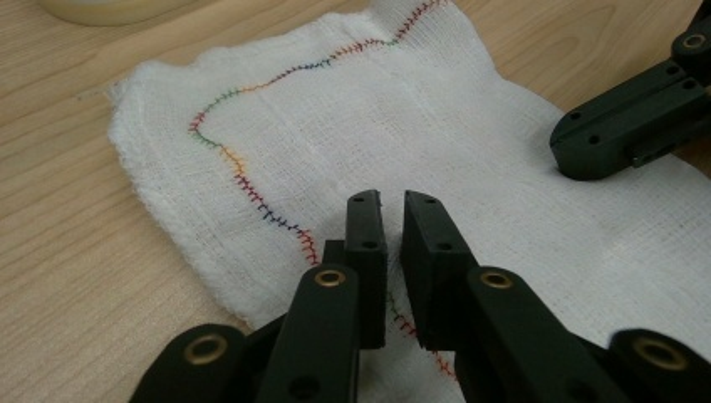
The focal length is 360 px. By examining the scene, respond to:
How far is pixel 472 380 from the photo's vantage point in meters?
0.06

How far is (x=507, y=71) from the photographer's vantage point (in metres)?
0.16

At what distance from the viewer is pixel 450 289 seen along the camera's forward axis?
2.78 inches

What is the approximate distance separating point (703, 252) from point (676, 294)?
16 millimetres

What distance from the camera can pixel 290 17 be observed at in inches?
6.71

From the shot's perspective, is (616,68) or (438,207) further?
(616,68)

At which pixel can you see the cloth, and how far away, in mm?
(378, 109), 126 mm

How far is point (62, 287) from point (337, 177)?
81mm

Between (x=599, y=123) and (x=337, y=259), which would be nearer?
(x=337, y=259)

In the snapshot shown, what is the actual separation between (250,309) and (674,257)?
11.5 centimetres

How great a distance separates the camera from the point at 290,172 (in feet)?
0.34

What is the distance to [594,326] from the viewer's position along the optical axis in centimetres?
9.1

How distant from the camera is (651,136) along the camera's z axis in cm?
11.1

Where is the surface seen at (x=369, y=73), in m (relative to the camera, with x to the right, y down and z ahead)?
(0.006, -0.048, 0.138)

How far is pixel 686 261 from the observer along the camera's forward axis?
0.327 ft

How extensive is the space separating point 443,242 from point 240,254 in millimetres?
50

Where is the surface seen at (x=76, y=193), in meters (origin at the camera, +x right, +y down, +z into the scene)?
(-0.088, -0.002, 0.114)

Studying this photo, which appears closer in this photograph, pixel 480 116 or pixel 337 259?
pixel 337 259
